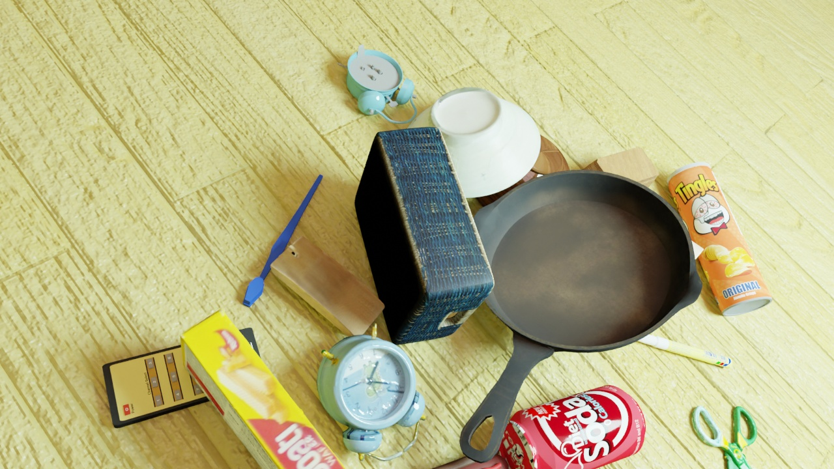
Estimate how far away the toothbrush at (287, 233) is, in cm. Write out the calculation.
Opposite edges: (319, 175), (249, 307)
Real size parallel to the image plane ≈ 16.3 cm
Apparent size = √((319 - 249)² + (307 - 175)²) = 149 px
Focal length ≈ 600 px
Distance from the camera = focal length × real size / apparent size = 600 × 16.3 / 149 = 65.6 cm
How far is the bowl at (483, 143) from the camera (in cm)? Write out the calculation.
Opposite edges: (445, 94), (517, 182)
Real size parallel to the image plane ≈ 14.0 cm
Apparent size = √((517 - 445)² + (182 - 94)²) = 114 px
Distance from the camera = focal length × real size / apparent size = 600 × 14.0 / 114 = 73.7 cm
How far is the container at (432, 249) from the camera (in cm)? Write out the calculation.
Opposite edges: (390, 130), (449, 334)
Real size parallel to the image plane ≈ 22.1 cm
Apparent size = √((449 - 390)² + (334 - 130)²) = 212 px
Distance from the camera = focal length × real size / apparent size = 600 × 22.1 / 212 = 62.5 cm
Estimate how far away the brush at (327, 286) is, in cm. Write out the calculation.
Opposite edges: (284, 250), (372, 323)
Real size parallel to the image plane ≈ 11.9 cm
Apparent size = √((372 - 284)² + (323 - 250)²) = 114 px
Distance from the camera = focal length × real size / apparent size = 600 × 11.9 / 114 = 62.6 cm
